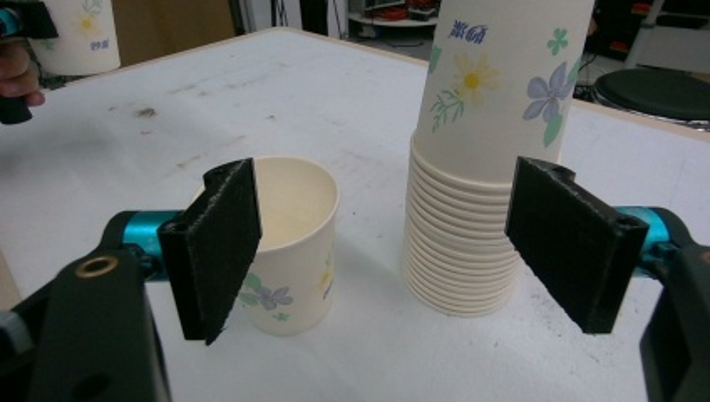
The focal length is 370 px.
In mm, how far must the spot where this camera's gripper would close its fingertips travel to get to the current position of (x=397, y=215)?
171

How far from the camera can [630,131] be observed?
37.1cm

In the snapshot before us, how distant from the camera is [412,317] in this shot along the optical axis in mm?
213

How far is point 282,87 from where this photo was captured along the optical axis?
1.591ft

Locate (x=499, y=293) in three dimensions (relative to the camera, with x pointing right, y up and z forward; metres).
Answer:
(0.082, -0.053, 0.204)

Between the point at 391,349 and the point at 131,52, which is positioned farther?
the point at 131,52

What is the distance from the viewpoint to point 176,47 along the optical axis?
5.858ft

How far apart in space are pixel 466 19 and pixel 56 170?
0.39 m

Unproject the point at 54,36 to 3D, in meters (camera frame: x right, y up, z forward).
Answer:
(-0.212, 0.116, 0.255)

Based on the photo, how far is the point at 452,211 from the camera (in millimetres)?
169

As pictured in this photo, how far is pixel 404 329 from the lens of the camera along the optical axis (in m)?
0.21

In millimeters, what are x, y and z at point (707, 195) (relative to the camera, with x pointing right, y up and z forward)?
(284, 4, 291)

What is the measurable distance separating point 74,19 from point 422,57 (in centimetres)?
254.0

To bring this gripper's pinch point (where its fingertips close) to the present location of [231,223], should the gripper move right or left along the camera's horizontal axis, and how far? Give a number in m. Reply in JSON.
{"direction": "left", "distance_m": 0.038}

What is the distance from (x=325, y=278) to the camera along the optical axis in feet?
0.63

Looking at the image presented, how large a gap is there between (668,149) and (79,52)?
514 mm

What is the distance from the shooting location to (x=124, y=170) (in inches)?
13.46

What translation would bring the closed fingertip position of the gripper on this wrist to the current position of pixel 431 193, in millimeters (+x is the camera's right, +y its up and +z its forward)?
(28, 10, 62)

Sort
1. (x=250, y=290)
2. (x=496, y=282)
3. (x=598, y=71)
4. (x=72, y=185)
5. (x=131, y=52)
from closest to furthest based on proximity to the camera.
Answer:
(x=250, y=290), (x=496, y=282), (x=72, y=185), (x=131, y=52), (x=598, y=71)

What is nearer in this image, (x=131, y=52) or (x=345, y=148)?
(x=345, y=148)

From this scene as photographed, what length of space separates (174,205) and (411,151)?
0.696ft

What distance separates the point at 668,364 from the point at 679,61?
1921mm

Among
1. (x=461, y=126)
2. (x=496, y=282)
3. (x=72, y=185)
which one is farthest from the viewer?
(x=72, y=185)

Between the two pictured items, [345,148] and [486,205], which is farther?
[345,148]

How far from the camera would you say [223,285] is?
0.08 metres

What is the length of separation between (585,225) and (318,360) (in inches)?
6.20

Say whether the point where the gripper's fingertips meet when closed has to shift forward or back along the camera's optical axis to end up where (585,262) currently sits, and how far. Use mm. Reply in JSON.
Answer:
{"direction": "back", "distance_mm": 37}
